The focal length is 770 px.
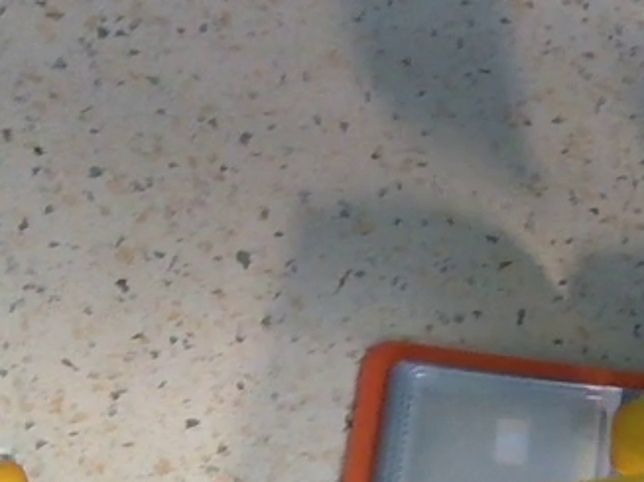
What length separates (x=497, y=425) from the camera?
196mm

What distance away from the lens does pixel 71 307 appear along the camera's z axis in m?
0.179

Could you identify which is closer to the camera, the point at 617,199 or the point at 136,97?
the point at 136,97

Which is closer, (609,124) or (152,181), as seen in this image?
(152,181)

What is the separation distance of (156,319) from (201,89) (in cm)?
5.5

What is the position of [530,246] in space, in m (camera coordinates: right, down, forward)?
(0.055, 0.002, 0.199)

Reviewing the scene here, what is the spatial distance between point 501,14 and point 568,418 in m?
0.109

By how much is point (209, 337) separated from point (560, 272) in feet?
0.303

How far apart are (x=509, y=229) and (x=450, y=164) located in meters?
0.023

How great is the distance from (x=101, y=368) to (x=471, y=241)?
0.094 meters

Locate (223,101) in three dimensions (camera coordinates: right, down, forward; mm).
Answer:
(-23, -33, 186)

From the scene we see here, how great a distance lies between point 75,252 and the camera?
18.0cm

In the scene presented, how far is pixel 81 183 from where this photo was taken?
18.0cm

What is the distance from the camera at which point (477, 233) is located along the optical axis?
0.645 feet

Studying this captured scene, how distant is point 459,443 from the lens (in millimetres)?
194

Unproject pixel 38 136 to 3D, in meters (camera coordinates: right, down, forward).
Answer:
(-0.063, -0.023, 0.179)

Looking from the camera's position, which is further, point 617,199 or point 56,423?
point 617,199

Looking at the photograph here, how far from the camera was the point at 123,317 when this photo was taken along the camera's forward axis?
181 millimetres

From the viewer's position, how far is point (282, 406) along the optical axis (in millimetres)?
187

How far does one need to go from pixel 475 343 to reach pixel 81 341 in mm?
95

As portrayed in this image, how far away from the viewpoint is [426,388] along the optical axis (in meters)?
0.193
